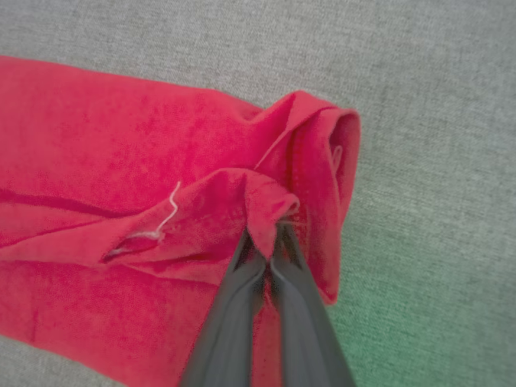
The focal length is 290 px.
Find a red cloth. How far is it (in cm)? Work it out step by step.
Location: (41, 151)
Edge pixels: (88, 365), (122, 76)
Apparent size = √((122 - 88)² + (365 - 76)²) = 291 px
True size ≈ 12.1 cm
Depth = focal length × true size / apparent size = 290 × 12.1 / 291 = 12.1 cm
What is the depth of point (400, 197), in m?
0.112
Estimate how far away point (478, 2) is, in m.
0.129
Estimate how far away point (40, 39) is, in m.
0.146
